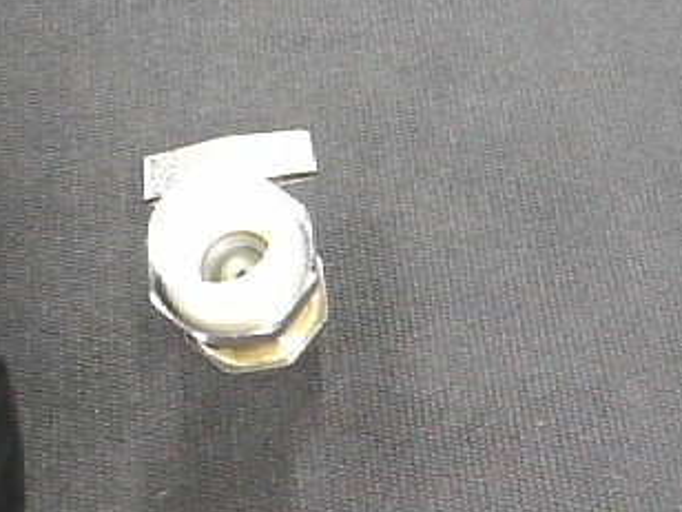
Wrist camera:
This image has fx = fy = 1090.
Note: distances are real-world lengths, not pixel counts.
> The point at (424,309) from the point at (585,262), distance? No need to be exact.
6 cm
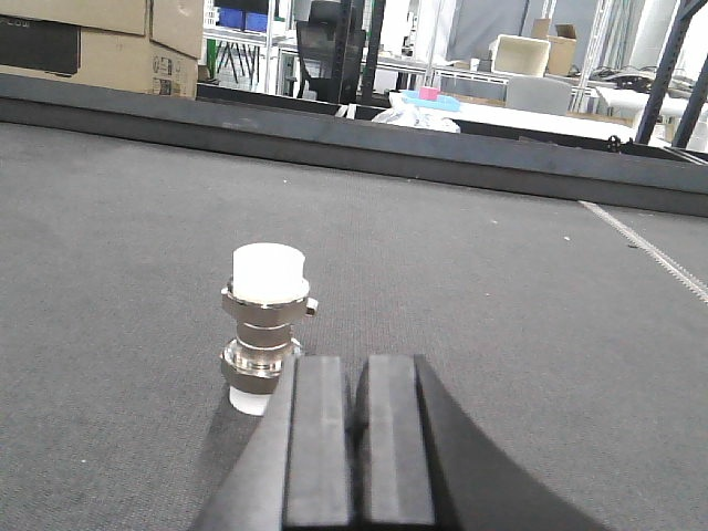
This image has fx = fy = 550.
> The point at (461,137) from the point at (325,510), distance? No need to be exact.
86 cm
